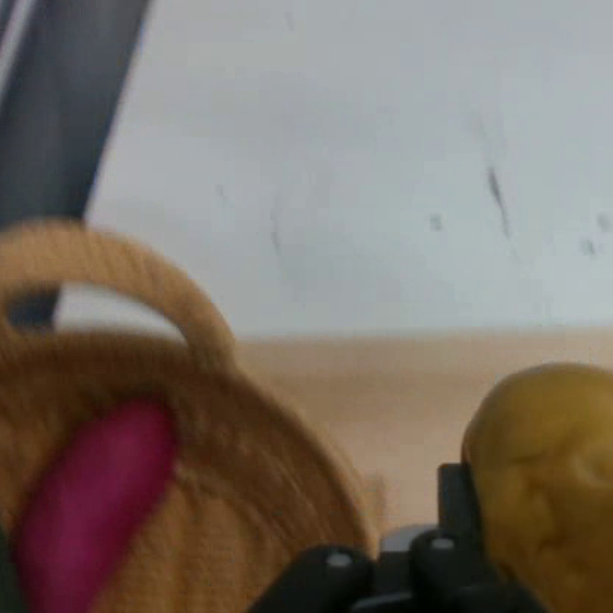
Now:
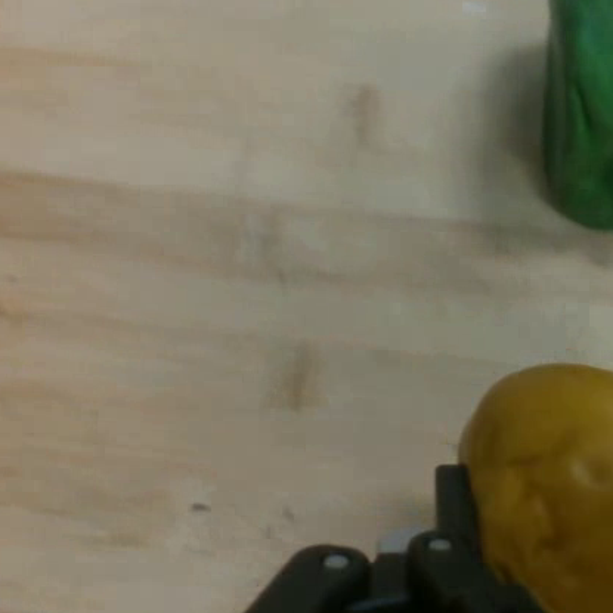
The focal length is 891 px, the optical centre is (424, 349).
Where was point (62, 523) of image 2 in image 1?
out of view
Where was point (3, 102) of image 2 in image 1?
hidden
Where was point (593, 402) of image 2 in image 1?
moved
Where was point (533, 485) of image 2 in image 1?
moved
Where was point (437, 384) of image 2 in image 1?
out of view
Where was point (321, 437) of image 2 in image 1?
out of view
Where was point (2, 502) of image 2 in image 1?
out of view
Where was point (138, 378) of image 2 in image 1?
out of view
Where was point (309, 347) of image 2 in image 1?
out of view
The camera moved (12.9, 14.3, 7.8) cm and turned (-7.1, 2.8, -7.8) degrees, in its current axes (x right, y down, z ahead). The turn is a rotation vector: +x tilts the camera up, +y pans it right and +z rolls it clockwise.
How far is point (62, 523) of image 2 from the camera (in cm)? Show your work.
Same point in image 1: out of view, so can't triangulate
Depth by eye ~ 28.7 cm
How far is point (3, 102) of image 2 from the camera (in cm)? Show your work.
Same point in image 1: hidden, so can't triangulate
Depth by eye ~ 32.2 cm
